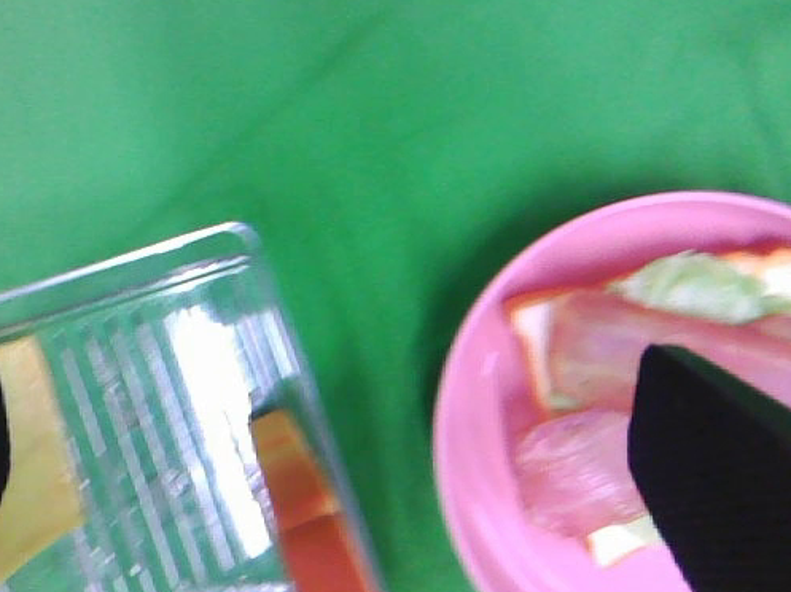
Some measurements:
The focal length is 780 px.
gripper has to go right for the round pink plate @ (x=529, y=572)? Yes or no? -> yes
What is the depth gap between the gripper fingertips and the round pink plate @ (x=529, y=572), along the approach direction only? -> 0.143 meters
